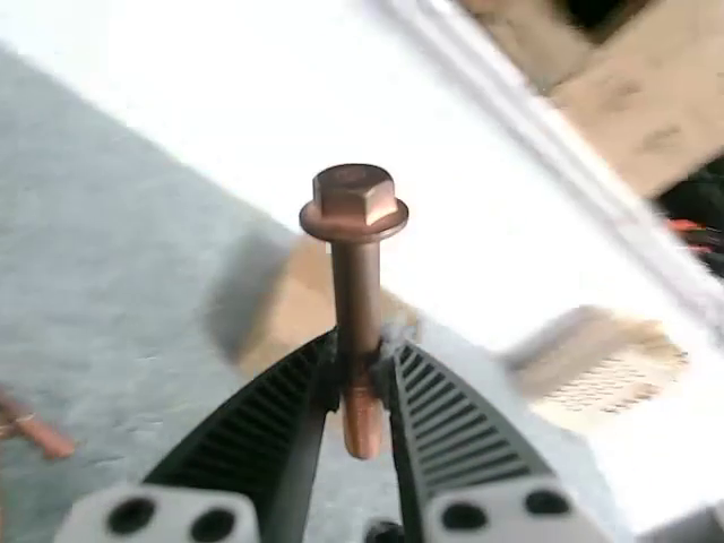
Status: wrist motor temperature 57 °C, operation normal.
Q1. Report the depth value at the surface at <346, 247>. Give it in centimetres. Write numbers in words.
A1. Eleven centimetres

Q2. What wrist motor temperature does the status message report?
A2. 57 °C

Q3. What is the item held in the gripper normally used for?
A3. It is normally used to fasten parts together.

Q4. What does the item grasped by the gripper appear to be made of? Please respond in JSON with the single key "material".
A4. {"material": "metal"}

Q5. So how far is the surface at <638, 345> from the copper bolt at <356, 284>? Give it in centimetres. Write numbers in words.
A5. Sixty-nine centimetres

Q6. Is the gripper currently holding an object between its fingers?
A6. Yes, it is.

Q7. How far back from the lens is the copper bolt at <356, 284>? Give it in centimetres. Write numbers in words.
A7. Eleven centimetres

